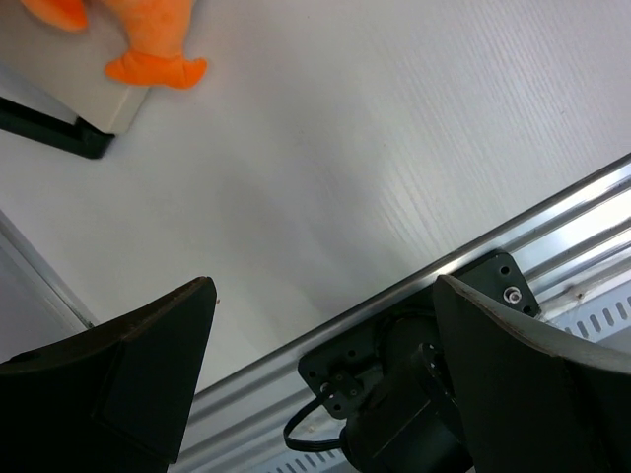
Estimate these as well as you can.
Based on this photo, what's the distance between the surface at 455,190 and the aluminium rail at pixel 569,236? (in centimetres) Approx. 9.9 cm.
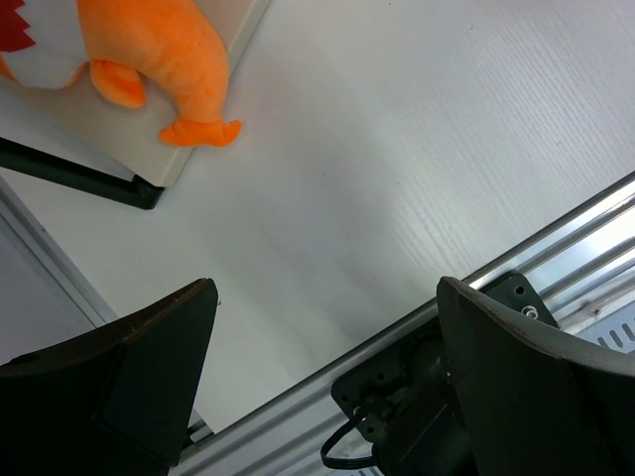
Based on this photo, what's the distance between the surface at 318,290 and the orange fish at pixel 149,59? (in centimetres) Approx. 21.8 cm.
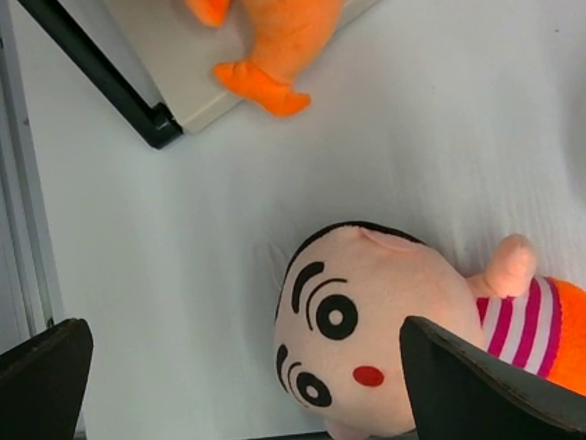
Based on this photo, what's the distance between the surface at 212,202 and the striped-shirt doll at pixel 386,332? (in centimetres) Approx. 16.6 cm.
